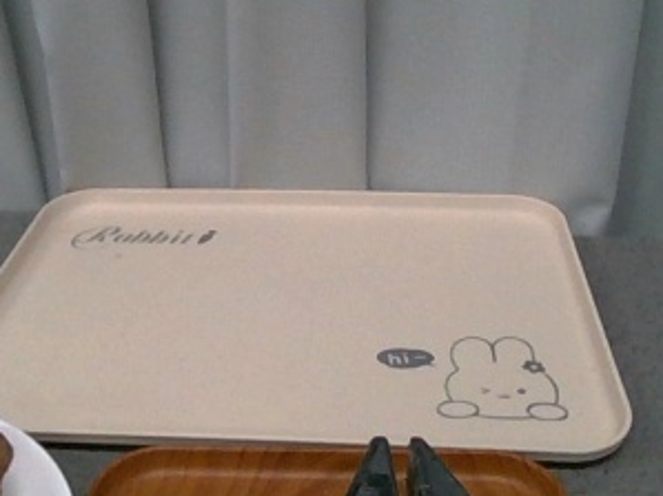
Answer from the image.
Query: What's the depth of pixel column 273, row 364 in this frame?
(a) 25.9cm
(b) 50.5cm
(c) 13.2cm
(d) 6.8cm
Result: (b) 50.5cm
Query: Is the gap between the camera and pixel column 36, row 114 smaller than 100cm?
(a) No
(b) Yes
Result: (b) Yes
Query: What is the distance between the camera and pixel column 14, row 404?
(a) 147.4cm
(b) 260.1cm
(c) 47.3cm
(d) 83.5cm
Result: (c) 47.3cm
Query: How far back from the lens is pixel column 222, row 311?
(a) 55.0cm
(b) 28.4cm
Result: (a) 55.0cm
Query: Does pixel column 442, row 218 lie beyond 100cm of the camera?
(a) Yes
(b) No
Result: (b) No
